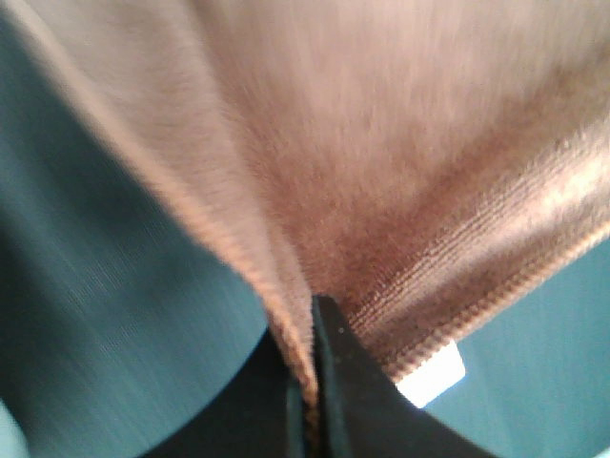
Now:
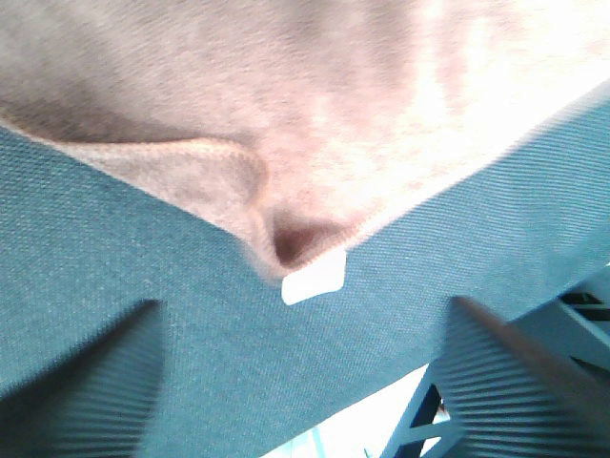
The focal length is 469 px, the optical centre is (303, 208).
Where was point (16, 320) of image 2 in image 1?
out of view
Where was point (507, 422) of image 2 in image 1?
on the gripper
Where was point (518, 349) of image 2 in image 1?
on the gripper
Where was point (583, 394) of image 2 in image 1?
on the gripper
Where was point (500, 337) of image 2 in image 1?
on the gripper
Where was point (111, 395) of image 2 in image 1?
on the gripper
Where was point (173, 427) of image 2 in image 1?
out of view
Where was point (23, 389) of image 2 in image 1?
on the gripper
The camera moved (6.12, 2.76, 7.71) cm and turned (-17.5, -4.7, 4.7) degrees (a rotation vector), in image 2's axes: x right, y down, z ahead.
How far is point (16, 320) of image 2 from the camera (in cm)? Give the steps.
In image 1: out of view, so can't triangulate
Estimated depth ~ 20.1 cm
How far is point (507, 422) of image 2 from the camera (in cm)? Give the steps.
In image 1: it moves with the camera, so can't triangulate
Estimated depth ~ 9.1 cm
